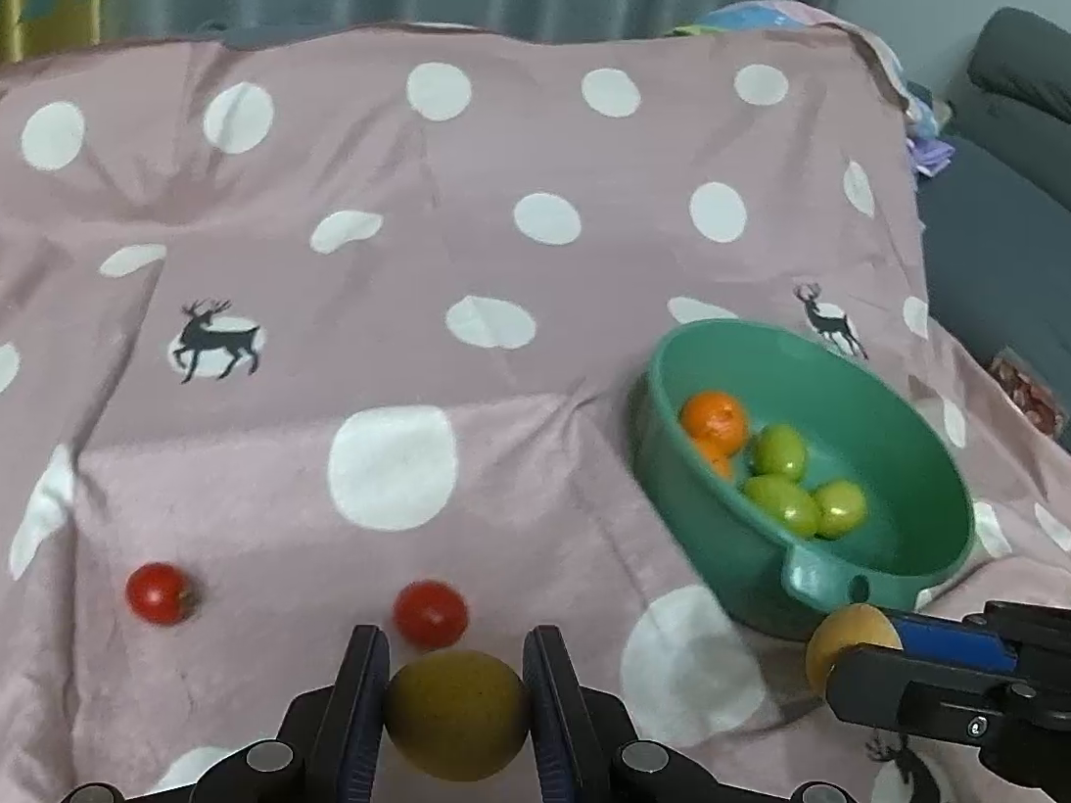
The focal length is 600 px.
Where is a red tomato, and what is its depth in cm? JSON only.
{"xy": [426, 611], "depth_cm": 23.9}
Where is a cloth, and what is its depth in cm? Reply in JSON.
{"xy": [448, 244], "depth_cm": 50.6}
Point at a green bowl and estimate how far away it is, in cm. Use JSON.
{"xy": [774, 580], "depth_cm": 22.8}
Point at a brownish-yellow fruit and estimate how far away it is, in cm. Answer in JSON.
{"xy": [453, 708], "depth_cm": 10.0}
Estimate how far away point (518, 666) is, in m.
0.245
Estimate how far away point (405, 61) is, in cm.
50.0
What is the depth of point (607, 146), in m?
0.562
